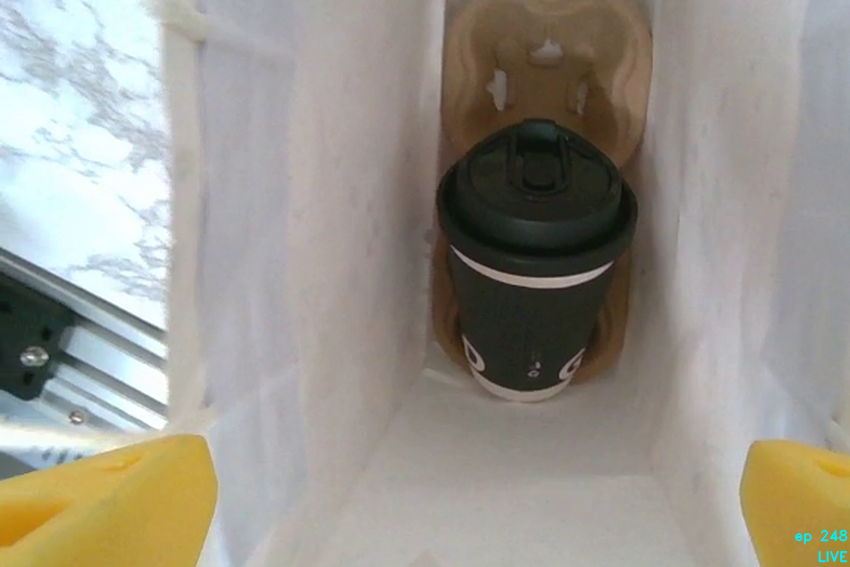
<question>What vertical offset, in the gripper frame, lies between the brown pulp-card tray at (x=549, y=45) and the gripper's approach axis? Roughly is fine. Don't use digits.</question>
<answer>up four centimetres</answer>
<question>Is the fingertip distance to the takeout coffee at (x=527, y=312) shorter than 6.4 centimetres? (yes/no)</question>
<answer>no</answer>
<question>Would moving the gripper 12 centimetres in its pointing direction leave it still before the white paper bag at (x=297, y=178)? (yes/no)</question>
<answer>no</answer>
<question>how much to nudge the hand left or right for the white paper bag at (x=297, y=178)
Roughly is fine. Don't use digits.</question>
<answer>left five centimetres</answer>
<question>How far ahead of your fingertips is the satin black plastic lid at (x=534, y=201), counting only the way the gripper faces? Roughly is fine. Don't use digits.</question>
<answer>fifteen centimetres</answer>
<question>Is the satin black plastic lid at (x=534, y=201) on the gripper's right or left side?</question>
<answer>right</answer>
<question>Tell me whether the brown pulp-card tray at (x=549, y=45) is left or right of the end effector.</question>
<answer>right</answer>
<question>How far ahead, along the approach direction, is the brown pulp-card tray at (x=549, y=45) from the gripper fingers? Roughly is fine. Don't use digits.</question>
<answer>twenty-seven centimetres</answer>
